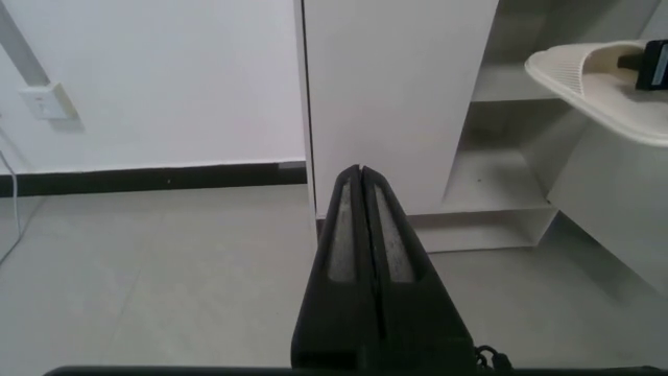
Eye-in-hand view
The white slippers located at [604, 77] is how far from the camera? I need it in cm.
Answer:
29
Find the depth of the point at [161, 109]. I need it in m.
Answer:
0.63
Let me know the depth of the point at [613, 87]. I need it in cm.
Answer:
28
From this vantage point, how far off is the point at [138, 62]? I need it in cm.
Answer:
57
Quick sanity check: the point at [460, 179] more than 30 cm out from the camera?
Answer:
yes
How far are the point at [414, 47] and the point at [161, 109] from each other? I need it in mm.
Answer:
481
